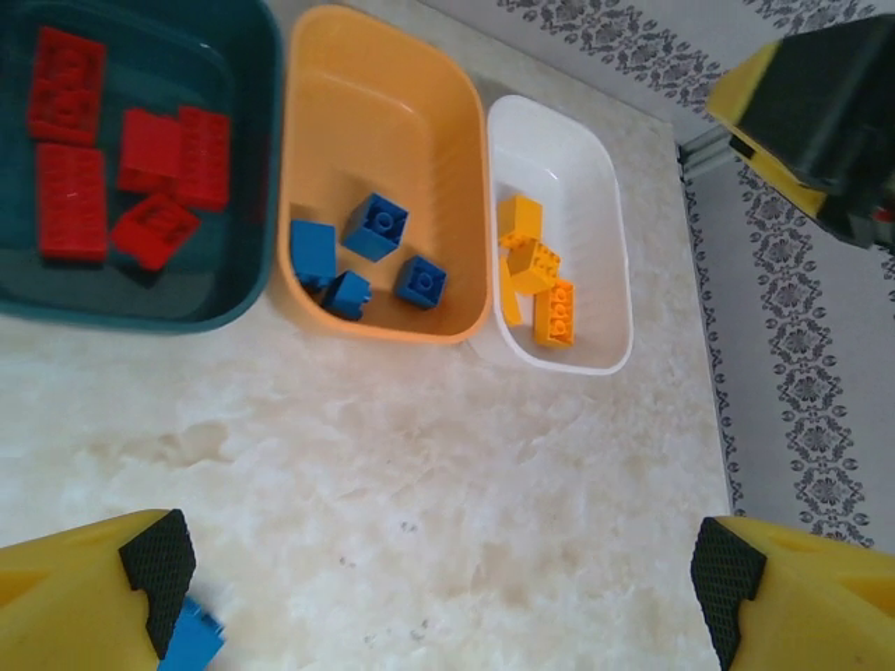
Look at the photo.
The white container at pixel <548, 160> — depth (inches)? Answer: 22.1 inches.
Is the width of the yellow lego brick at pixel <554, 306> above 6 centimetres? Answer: No.
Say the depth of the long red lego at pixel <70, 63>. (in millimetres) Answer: 325 millimetres.
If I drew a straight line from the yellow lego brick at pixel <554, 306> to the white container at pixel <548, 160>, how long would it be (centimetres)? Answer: 16.1 centimetres.
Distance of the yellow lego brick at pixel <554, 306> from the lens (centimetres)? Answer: 51.3 centimetres.
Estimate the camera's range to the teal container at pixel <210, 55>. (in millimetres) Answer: 392 millimetres.
